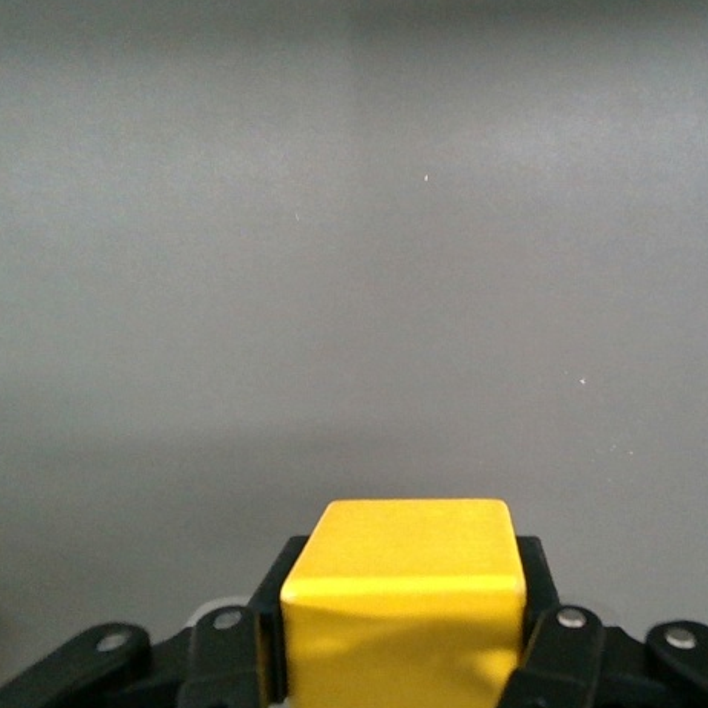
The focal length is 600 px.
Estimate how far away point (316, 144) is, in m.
0.52
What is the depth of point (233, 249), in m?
0.54
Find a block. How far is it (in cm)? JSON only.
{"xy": [402, 601], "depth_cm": 11.4}
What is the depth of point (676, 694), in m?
0.10
